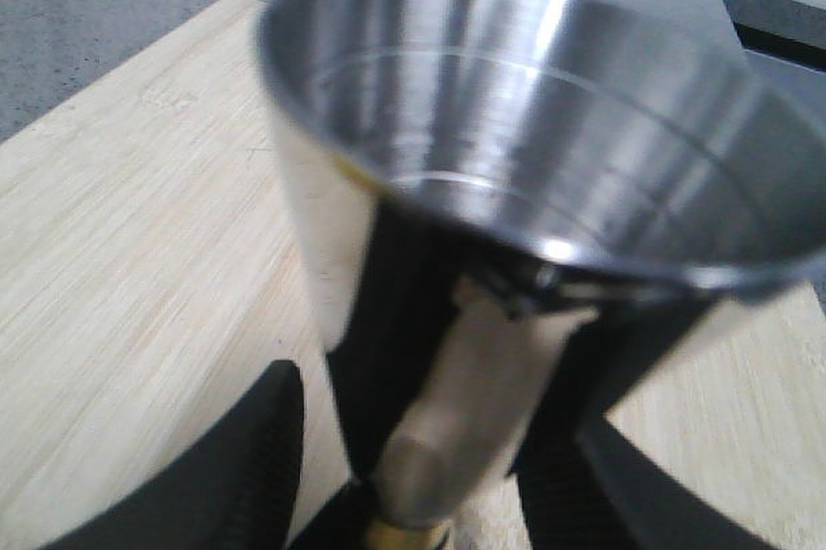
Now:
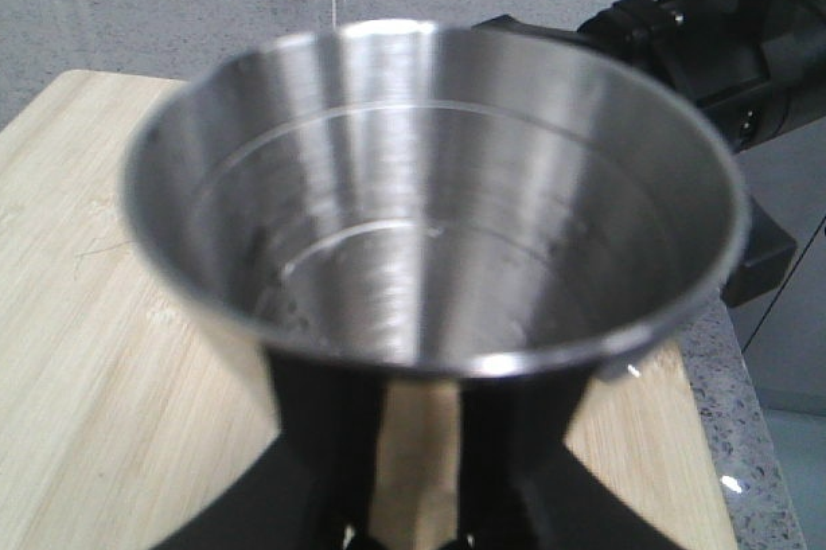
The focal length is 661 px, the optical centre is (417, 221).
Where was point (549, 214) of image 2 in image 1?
moved
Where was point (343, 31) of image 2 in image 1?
moved
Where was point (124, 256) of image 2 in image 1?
hidden
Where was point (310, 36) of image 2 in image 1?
moved
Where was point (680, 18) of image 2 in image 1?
out of view
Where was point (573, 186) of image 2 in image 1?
moved
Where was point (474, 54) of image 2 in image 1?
moved
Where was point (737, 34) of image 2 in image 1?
out of view
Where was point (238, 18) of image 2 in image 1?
out of view
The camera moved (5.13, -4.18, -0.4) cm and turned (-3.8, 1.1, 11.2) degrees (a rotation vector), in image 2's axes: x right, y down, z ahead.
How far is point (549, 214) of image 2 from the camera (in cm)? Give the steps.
Same point in image 1: it moved, so can't triangulate
Estimated depth ≈ 10.0 cm
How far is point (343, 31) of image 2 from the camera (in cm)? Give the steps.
Same point in image 1: it moved, so can't triangulate
Estimated depth ≈ 9.0 cm
